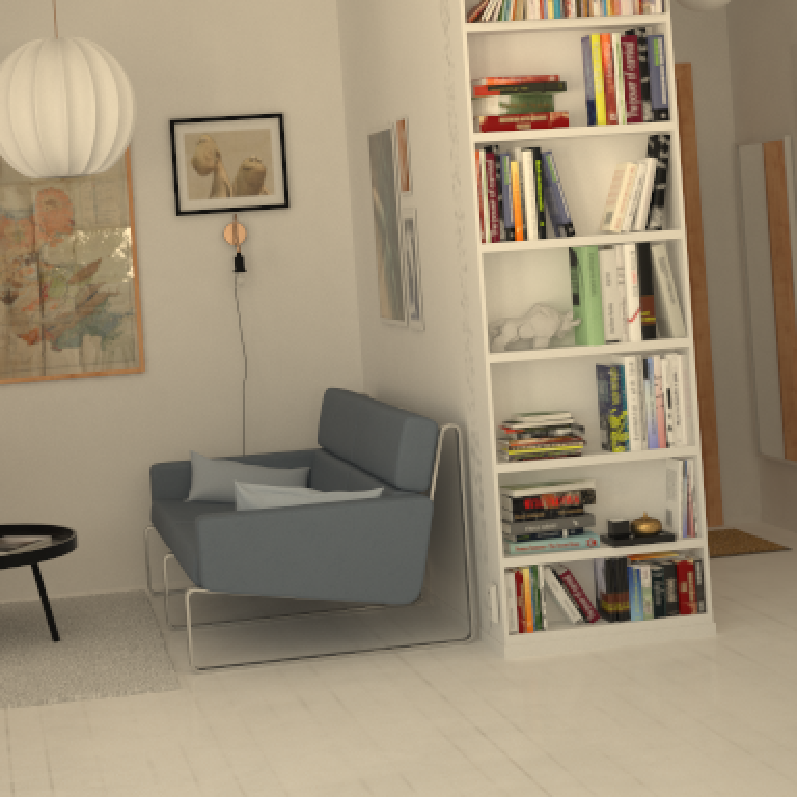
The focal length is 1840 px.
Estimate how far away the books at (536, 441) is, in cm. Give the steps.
Edge pixels: (498, 442), (585, 442)
Actual span ≈ 28.6 cm
Span in the image = 585 − 498 = 87 px
Depth = focal length × actual span ÷ span in the image = 1840 × 28.6 ÷ 87 = 604.9 cm
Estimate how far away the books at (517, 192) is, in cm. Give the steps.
Edge pixels: (514, 154), (523, 241)
Actual span ≈ 28.8 cm
Span in the image = √((523 − 514)² + (241 − 154)²) = 87 px
Depth = focal length × actual span ÷ span in the image = 1840 × 28.8 ÷ 87 = 609.1 cm
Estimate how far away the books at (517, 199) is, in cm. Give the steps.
Edge pixels: (514, 158), (521, 241)
Actual span ≈ 27.5 cm
Span in the image = √((521 − 514)² + (241 − 158)²) = 83 px
Depth = focal length × actual span ÷ span in the image = 1840 × 27.5 ÷ 83 = 609.6 cm
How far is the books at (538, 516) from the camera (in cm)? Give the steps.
Edge pixels: (501, 518), (586, 511)
Actual span ≈ 28.1 cm
Span in the image = √((586 − 501)² + (518 − 511)²) = 85 px
Depth = focal length × actual span ÷ span in the image = 1840 × 28.1 ÷ 85 = 608.3 cm
